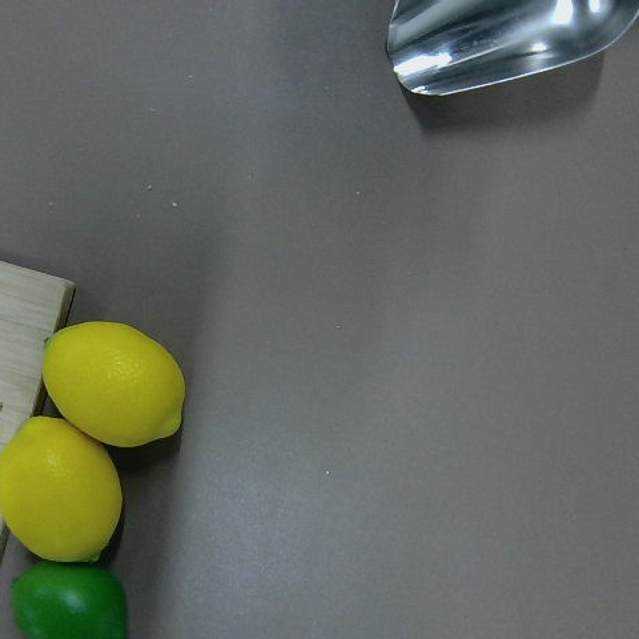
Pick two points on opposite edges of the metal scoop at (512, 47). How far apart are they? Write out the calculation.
Physical size ≈ 12.8 cm
Edge pixels: (386, 47), (607, 47)
Size in pixels = 607 − 386 = 221 px
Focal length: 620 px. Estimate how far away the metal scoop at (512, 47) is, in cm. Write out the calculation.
Depth = focal length × physical size ÷ size in pixels = 620 × 12.8 ÷ 221 = 35.9 cm
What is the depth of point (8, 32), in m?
0.403
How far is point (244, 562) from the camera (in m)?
0.403
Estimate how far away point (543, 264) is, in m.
0.399
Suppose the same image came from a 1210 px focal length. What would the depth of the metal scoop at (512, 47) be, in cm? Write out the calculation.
Depth = focal length × physical size ÷ size in pixels = 1210 × 12.8 ÷ 221 = 70.1 cm
